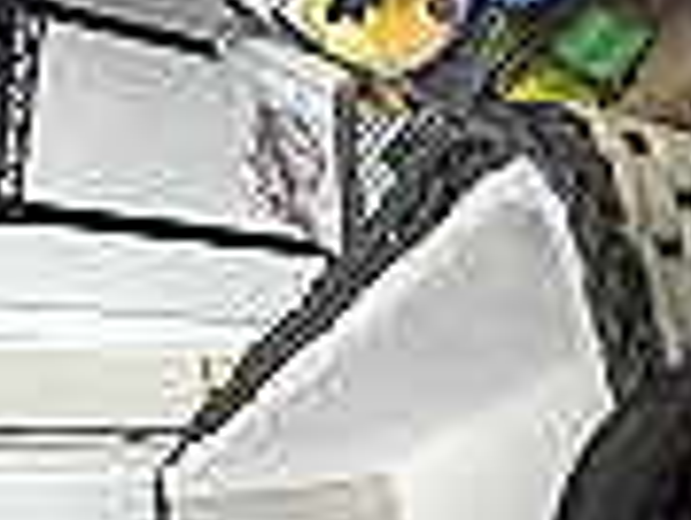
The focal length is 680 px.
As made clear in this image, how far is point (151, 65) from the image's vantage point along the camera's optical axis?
116.5 cm

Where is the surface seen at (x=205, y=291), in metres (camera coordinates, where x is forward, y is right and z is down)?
(1.946, -0.382, 0.088)

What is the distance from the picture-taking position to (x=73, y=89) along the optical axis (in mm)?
1165

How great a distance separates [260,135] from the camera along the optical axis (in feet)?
2.86

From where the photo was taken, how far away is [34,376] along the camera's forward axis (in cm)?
286.8

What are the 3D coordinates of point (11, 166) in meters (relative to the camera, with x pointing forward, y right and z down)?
(0.804, -0.367, -0.102)

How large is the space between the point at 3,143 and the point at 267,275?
1197 mm

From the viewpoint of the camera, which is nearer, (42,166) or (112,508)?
(42,166)

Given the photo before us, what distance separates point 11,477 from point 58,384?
1.270 feet

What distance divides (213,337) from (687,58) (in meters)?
1.61

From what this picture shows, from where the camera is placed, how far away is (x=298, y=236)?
97.2 cm

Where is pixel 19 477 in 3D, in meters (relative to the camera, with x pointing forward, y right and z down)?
(2.787, -1.268, 0.857)

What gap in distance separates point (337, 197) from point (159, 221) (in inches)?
9.06

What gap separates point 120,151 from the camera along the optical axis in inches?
50.56

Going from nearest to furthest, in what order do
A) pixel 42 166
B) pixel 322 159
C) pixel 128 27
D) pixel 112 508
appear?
pixel 322 159 → pixel 128 27 → pixel 42 166 → pixel 112 508

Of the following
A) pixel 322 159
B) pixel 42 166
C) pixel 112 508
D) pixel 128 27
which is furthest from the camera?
pixel 112 508

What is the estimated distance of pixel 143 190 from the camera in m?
1.37

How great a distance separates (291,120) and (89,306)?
4.175 feet

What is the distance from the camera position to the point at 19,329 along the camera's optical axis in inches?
72.34

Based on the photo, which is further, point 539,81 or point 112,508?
point 112,508

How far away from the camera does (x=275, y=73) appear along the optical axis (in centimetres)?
76.5

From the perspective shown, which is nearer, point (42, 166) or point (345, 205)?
point (345, 205)

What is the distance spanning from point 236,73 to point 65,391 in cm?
247.9
